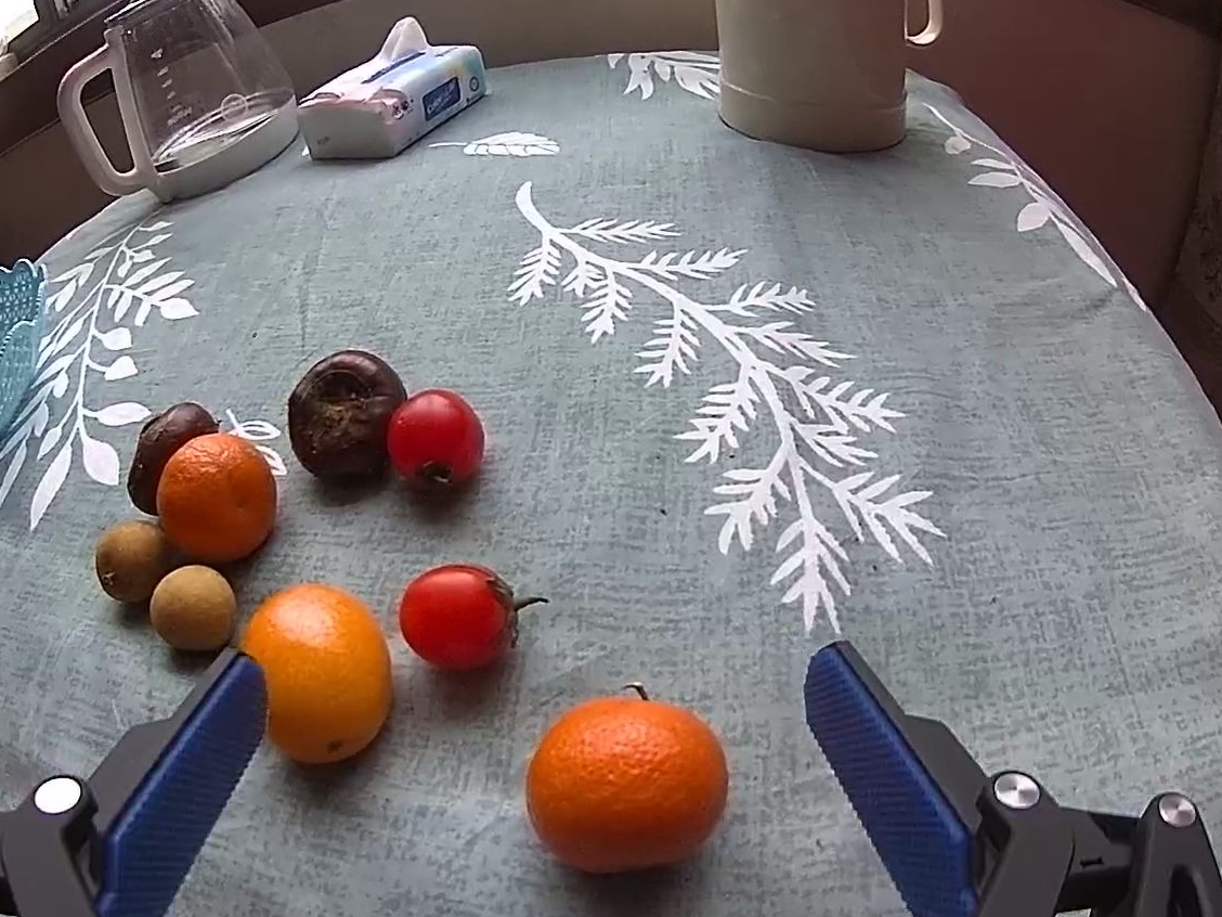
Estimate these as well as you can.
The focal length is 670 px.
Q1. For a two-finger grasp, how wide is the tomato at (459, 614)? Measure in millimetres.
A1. 28 millimetres

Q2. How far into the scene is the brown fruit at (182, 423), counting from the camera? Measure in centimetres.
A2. 20.1 centimetres

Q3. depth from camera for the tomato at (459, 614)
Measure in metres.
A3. 0.149 metres

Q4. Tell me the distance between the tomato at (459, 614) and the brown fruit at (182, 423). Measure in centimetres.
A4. 12.3 centimetres

